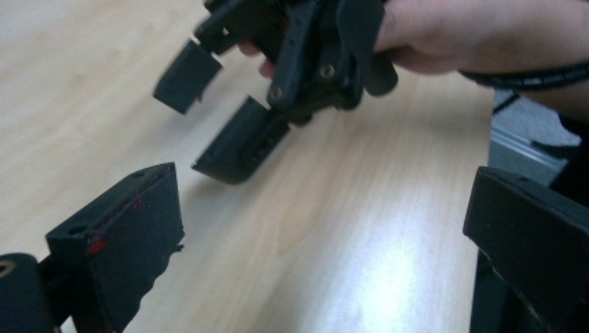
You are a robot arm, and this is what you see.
**I'm trying to figure out if the table near <375, 292> or pixel <132, 257> is closer to the camera. Which?
A: pixel <132, 257>
B: the table near <375, 292>**
A

**Could you check which is nearer to the camera, pixel <50, 93> or pixel <47, 225>?
A: pixel <50, 93>
B: pixel <47, 225>**
B

**Estimate the distance from the camera to pixel <245, 236>.
A: 0.20 m
B: 1.18 m
C: 0.36 m
D: 0.65 m**
A

